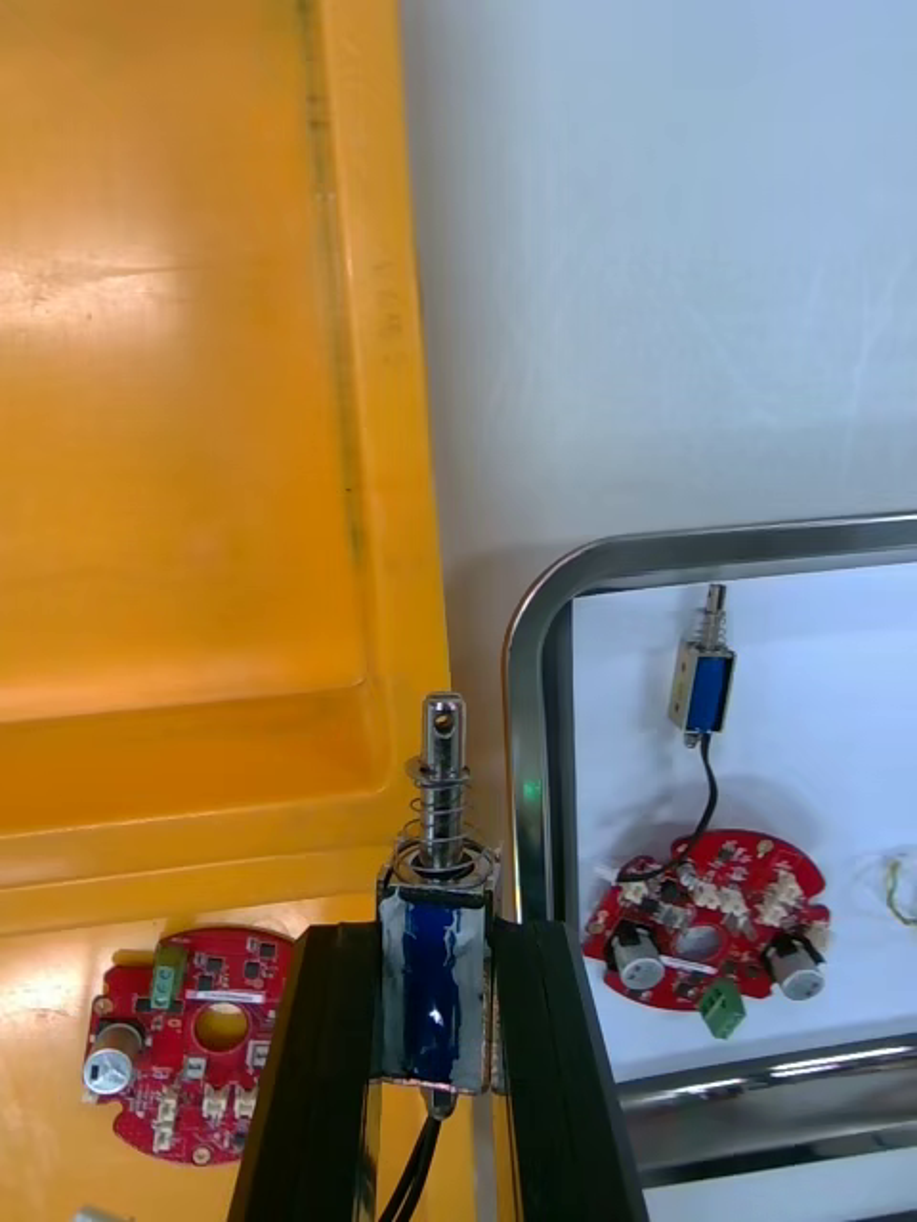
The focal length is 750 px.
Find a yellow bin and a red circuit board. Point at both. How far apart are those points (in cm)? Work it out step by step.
Yellow bin: at (220, 600), depth ~ 24.4 cm
Red circuit board: at (176, 1096), depth ~ 27.0 cm
Gap across the image ~ 18.3 cm
Depth gap = 27.0 - 24.4 = 2.6 cm
Total distance = sqrt(gap across the image**2 + depth gap**2) = sqrt(18.3**2 + 2.6**2) = 18.5 cm
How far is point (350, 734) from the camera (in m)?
0.23
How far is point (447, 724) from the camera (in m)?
0.10
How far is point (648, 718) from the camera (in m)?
0.27
